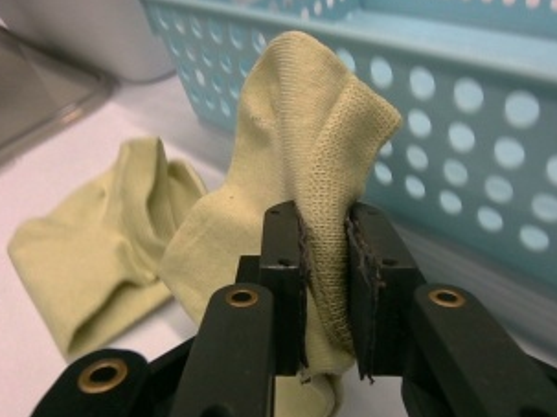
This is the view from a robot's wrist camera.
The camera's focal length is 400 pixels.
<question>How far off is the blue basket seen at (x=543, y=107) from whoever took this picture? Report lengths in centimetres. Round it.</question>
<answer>The blue basket seen at (x=543, y=107) sits about 10 centimetres away.</answer>
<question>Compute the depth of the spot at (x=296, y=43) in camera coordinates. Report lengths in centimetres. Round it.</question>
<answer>10 centimetres or so.</answer>
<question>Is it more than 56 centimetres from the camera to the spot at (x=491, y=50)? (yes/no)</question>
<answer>No.</answer>
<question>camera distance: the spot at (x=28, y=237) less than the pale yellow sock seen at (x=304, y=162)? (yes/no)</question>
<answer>No.</answer>
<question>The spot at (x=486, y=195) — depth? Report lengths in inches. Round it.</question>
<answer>It's about 5 inches away.</answer>
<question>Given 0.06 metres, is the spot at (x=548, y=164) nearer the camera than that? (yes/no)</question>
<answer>No.</answer>
